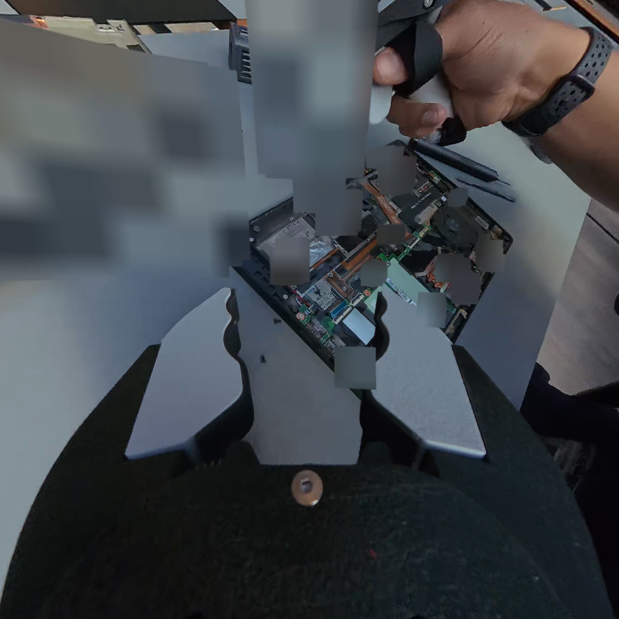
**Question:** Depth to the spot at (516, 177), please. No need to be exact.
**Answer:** About 46 centimeters from the camera.

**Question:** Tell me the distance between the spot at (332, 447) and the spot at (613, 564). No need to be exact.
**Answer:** Approximately 23 centimeters.

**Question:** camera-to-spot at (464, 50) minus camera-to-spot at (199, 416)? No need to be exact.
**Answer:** Roughly 12 centimeters.

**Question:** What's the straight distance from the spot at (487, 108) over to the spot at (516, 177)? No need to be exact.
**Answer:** ~33 centimeters

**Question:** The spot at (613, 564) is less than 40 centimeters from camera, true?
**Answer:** yes

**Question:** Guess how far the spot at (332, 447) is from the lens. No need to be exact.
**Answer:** Estimated at 19 centimeters.

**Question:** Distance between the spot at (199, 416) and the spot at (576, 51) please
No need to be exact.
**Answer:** Close to 34 centimeters.

